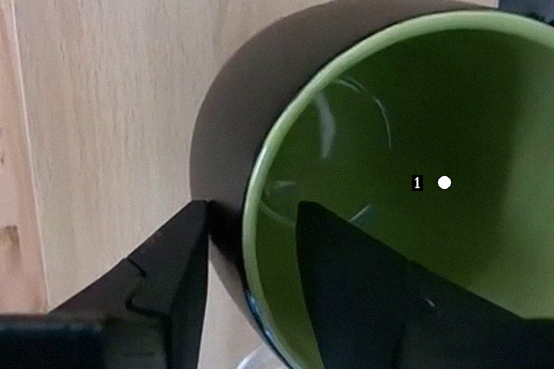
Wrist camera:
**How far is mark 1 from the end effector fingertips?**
The gap is 0.069 metres.

